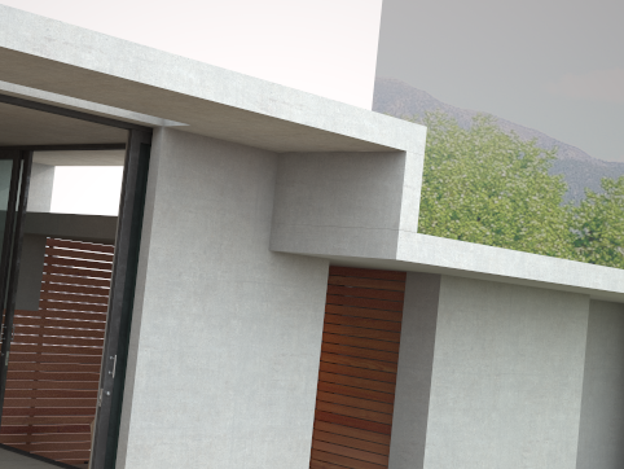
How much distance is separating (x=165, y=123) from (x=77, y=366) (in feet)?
22.2

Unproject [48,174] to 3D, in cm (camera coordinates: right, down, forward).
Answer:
(-337, -77, 1449)

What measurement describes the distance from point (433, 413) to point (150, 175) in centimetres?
471

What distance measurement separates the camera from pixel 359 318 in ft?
44.9

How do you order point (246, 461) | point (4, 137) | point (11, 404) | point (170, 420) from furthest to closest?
point (11, 404), point (4, 137), point (246, 461), point (170, 420)

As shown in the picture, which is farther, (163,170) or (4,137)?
(4,137)

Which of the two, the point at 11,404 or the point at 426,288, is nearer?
the point at 426,288

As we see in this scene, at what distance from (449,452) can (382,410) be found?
36.3 inches

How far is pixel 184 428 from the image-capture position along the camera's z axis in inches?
392

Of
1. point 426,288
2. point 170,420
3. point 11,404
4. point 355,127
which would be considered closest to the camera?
point 355,127

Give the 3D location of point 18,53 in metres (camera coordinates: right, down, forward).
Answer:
(-1.80, -1.11, 6.91)

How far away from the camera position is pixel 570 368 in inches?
583

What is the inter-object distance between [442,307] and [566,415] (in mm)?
3125

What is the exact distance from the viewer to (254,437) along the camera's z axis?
10604 millimetres

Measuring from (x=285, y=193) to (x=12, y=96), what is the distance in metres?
2.85

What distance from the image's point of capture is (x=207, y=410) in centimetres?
1015

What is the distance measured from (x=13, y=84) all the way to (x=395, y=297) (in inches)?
240

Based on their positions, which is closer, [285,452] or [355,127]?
[355,127]

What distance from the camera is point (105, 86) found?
7.82m

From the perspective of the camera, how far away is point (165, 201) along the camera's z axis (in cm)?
968

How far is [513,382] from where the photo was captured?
1383 cm

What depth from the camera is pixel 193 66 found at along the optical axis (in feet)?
25.8

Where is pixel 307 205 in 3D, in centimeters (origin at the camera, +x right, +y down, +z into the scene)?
(-4, -26, 1037)
